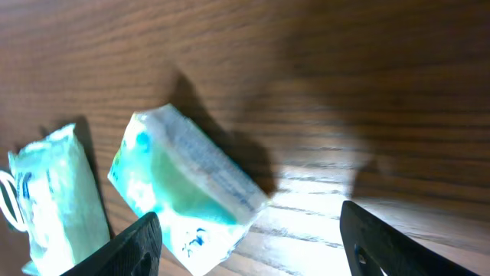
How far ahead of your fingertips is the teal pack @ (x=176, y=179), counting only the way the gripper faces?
19 millimetres.
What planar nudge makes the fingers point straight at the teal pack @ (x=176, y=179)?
29 millimetres to the left / 9 millimetres up.
